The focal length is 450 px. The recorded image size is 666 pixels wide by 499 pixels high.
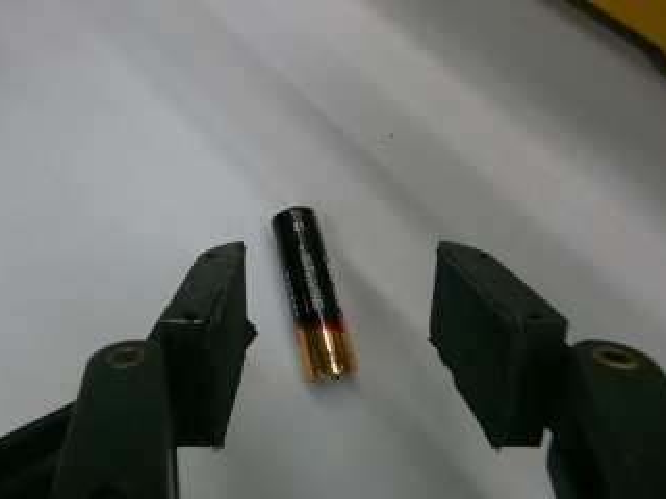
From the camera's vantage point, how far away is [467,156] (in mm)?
158

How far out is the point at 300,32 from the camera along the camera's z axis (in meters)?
0.17

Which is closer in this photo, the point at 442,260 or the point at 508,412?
the point at 508,412

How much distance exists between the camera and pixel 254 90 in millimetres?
164

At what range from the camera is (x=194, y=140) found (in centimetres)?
15.4

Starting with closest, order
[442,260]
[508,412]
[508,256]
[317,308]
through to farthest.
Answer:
[508,412]
[442,260]
[317,308]
[508,256]

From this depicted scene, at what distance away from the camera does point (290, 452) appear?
12.0 cm

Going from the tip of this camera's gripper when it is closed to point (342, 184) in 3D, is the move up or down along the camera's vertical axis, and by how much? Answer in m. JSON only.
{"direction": "up", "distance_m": 0.028}

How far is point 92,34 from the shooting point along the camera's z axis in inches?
6.70

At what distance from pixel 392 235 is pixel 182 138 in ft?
0.26

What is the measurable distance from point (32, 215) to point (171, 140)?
0.169 ft

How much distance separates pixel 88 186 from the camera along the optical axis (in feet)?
0.48

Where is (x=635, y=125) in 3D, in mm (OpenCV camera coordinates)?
(106, -44, 166)

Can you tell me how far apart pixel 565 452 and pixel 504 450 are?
0.06m

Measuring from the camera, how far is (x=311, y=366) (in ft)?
0.39

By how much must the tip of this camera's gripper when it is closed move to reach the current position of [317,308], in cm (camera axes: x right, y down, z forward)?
(-0.5, 1.0, 1.0)

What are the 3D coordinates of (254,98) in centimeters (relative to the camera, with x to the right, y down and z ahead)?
(-2.8, -5.5, 16.2)

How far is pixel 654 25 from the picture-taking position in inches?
6.47

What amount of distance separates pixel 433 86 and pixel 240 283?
11.6 centimetres

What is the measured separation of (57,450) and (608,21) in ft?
0.73

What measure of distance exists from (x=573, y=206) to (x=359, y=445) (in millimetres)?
102

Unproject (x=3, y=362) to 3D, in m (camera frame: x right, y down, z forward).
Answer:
(-0.095, 0.033, 0.123)

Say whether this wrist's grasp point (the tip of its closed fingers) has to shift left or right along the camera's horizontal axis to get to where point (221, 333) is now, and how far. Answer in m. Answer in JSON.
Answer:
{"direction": "left", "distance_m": 0.019}

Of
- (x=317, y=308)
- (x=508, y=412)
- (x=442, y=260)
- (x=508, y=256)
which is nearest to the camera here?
(x=508, y=412)

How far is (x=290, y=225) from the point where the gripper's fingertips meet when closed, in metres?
0.03

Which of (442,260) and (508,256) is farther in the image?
(508,256)
